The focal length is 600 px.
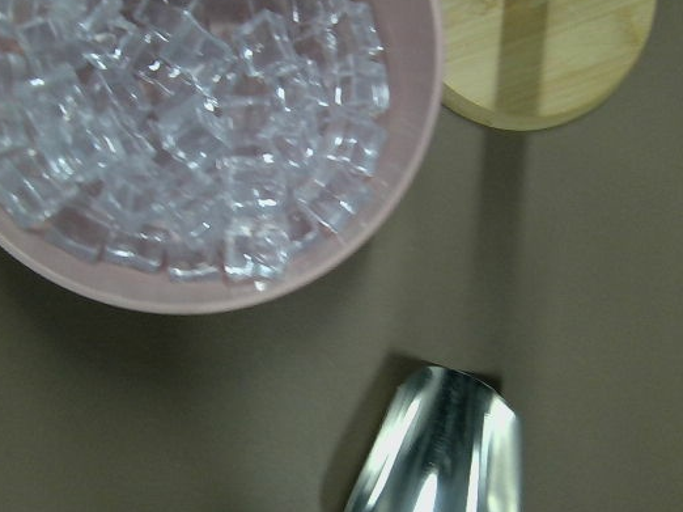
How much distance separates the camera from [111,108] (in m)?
0.27

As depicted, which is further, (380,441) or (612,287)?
(612,287)

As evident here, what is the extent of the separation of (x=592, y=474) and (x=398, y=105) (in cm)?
24.5

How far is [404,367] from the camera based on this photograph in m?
0.34

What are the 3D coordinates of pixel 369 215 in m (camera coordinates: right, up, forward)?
(0.012, 0.017, 0.254)

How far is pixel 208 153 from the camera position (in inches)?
10.97

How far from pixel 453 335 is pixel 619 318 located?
3.93 inches

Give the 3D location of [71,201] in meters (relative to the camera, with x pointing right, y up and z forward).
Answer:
(-0.114, 0.023, 0.253)

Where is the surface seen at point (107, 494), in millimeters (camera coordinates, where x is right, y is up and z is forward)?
(-126, -129, 320)

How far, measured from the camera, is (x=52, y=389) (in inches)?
12.42

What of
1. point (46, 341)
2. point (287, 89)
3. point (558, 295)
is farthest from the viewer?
point (558, 295)

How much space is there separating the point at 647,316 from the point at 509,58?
169mm

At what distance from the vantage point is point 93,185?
26.2 centimetres

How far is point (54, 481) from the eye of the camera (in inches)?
12.44

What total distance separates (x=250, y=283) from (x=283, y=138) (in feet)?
0.24

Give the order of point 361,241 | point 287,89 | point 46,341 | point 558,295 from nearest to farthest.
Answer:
1. point 361,241
2. point 287,89
3. point 46,341
4. point 558,295

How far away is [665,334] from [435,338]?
13.9cm

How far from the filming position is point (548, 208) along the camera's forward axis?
0.35 meters

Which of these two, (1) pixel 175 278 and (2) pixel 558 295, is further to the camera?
(2) pixel 558 295

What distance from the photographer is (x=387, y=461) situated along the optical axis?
12.41 inches

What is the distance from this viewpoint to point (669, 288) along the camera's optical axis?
36.2 centimetres

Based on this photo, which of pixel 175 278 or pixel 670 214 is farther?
pixel 670 214

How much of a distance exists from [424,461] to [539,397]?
3.25 inches
